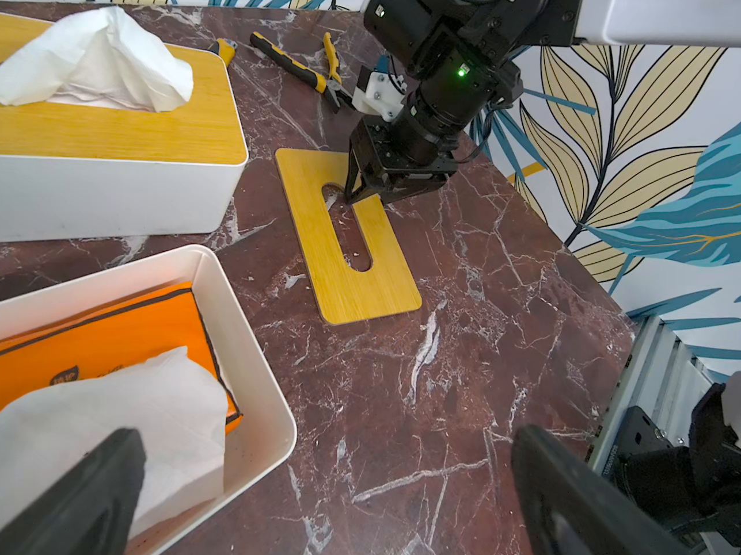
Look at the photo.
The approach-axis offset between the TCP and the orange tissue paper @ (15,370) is 76 millimeters.
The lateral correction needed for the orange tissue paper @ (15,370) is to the left.
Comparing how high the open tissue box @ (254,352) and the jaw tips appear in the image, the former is higher.
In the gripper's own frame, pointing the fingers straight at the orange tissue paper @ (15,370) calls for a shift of 152 millimeters to the left and 57 millimeters down.
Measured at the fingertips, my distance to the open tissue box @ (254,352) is 140 millimeters.
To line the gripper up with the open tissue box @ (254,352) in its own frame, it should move 43 millimeters to the left and 78 millimeters down.
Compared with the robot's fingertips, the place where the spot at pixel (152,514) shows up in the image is lower.
